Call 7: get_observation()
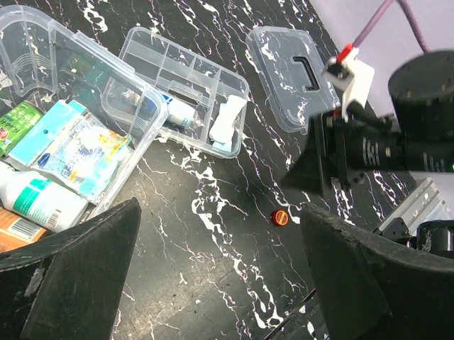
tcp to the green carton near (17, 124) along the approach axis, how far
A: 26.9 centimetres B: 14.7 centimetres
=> B
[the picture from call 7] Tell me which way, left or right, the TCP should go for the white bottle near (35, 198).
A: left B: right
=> A
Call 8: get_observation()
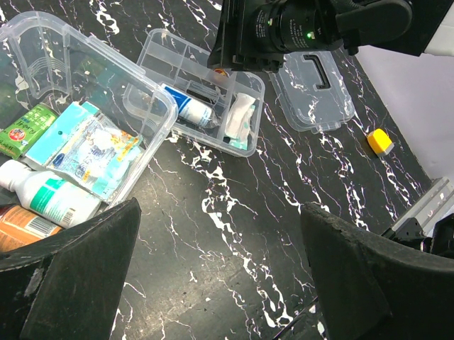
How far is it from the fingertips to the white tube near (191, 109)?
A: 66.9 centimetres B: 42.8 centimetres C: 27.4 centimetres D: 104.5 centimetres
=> C
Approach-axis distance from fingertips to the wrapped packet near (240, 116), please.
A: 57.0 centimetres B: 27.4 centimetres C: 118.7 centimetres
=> B
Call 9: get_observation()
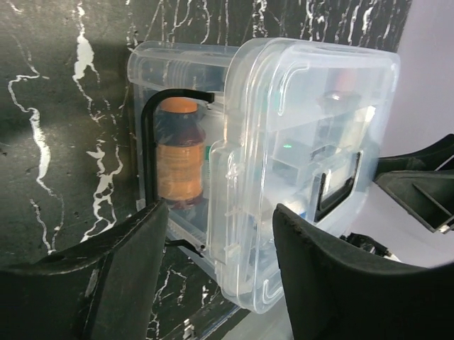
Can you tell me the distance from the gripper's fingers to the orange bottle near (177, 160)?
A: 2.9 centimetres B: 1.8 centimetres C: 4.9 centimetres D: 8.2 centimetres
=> D
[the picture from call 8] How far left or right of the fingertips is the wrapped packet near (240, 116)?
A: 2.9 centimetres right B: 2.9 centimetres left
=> A
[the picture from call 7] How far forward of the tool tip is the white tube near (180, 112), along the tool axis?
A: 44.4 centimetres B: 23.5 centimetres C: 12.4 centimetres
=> B
